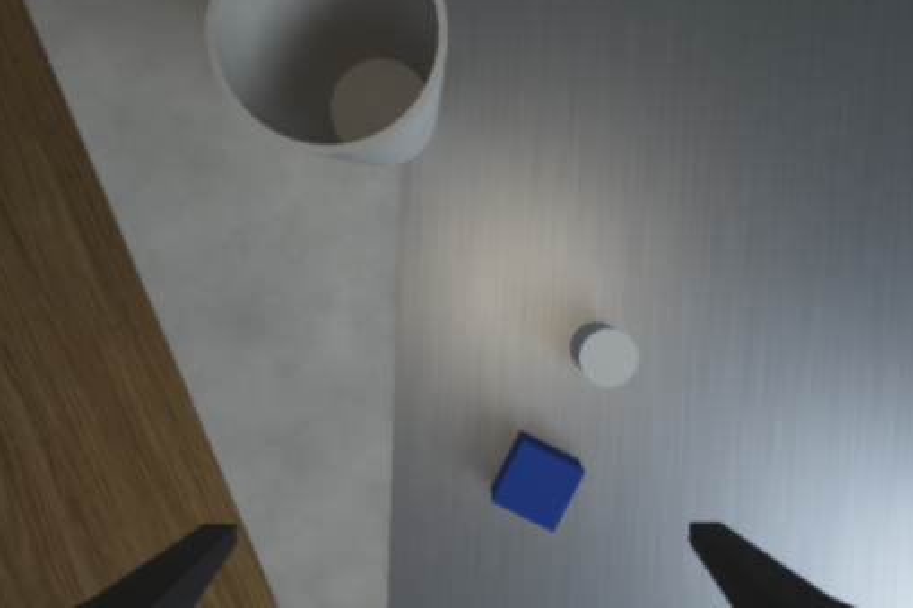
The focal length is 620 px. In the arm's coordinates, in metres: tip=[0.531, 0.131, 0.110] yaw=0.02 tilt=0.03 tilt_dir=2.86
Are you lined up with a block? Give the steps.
Block: at (537, 481)
Going straight down, the gripper lands at: (476, 369)
Gap right in the image ≈ 0.031 m
Gap up in the image ≈ -0.053 m
Image right, in the arm's axes = (cos(yaw), sin(yaw)) = (cos(0.02), sin(0.02)) = (1.000, 0.020)
Image up, in the arm's axes = (-sin(yaw), cos(yaw)) = (-0.020, 1.000)
Move = gap right · image right + gap up · image up = 0.031 · (1.000, 0.020) + (-0.053) · (-0.020, 1.000) = (0.032, -0.052) m
New position = tip + move = (0.531, 0.131) + (0.032, -0.052) = (0.563, 0.079) m
Length of the move = √(0.032² + (-0.052)²) = 0.061 m
Lined up (within 0.02 m)? 0.061 ≥ 0.02, so no
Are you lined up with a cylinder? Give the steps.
Cylinder: at (603, 354)
Going straight down, the gripper lands at: (476, 369)
Gap right in the image ≈ 0.060 m
Gap up in the image ≈ 0.014 m
Image right, in the arm's axes = (cos(yaw), sin(yaw)) = (cos(0.02), sin(0.02)) = (1.000, 0.020)
Image up, in the arm's axes = (-sin(yaw), cos(yaw)) = (-0.020, 1.000)
Move = gap right · image right + gap up · image up = 0.060 · (1.000, 0.020) + 0.014 · (-0.020, 1.000) = (0.060, 0.015) m
New position = tip + move = (0.531, 0.131) + (0.060, 0.015) = (0.591, 0.146) m
Length of the move = √(0.060² + 0.015²) = 0.062 m
Lined up (within 0.02 m)? 0.062 ≥ 0.02, so no
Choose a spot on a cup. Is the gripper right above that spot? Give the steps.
Cup: at (332, 54)
Going straight down, the gripper lands at: (476, 369)
Gap right in the image ≈ -0.069 m
Gap up in the image ≈ 0.155 m
Image right, in the arm's axes = (cos(yaw), sin(yaw)) = (cos(0.02), sin(0.02)) = (1.000, 0.020)
Image up, in the arm's axes = (-sin(yaw), cos(yaw)) = (-0.020, 1.000)
Move = gap right · image right + gap up · image up = -0.069 · (1.000, 0.020) + 0.155 · (-0.020, 1.000) = (-0.072, 0.154) m
New position = tip + move = (0.531, 0.131) + (-0.072, 0.154) = (0.459, 0.285) m
Length of the move = √((-0.072)² + 0.154²) = 0.170 m
Lined up (within 0.02 m)? 0.170 ≥ 0.02, so no
